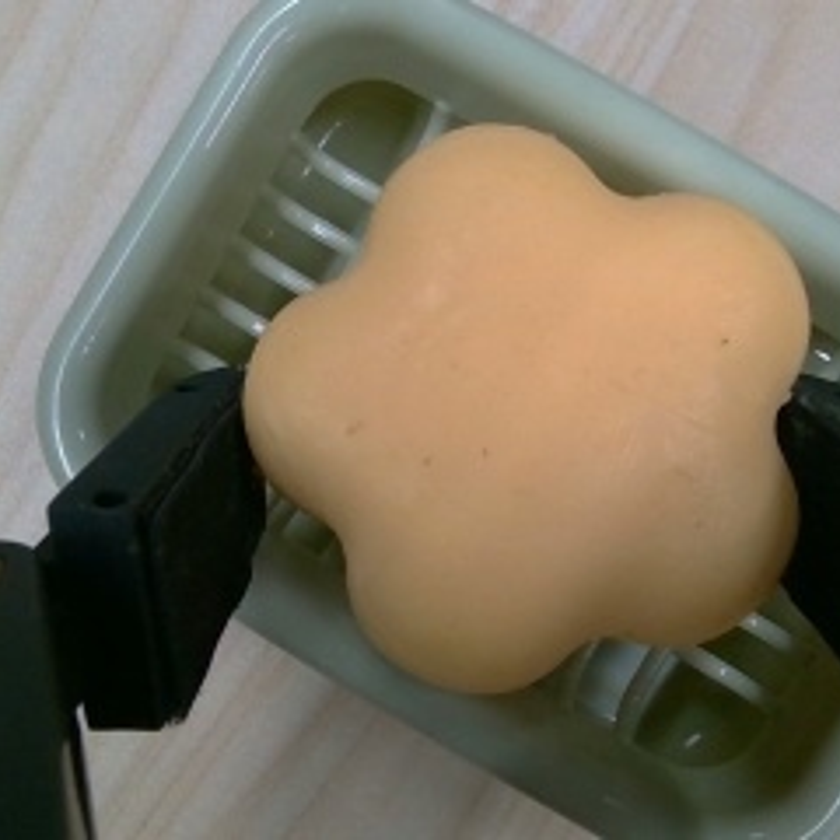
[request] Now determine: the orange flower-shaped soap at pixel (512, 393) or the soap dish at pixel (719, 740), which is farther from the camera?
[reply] That's the soap dish.
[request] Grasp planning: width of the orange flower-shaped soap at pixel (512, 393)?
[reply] Best guess: 6.2 cm.
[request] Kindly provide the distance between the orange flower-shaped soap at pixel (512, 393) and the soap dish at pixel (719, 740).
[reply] Around 7.1 cm.
